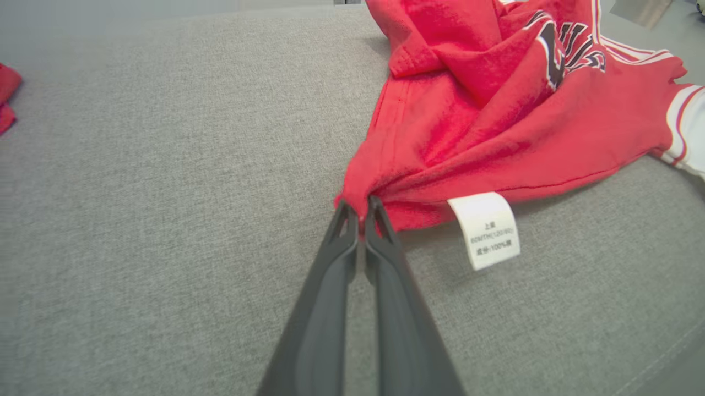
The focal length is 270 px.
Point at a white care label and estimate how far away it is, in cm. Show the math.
Pixel: (485, 229)
Edge pixels: (476, 195), (500, 262)
Span in the image = sqrt((500 - 476)^2 + (262 - 195)^2) = 71 px
True span: about 3.0 cm
Distance from the camera = focal length * true span / span in the image = 270 * 3.0 / 71 = 11.4 cm
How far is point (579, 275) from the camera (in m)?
0.145
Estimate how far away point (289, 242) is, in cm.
13.7
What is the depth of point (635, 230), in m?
0.163
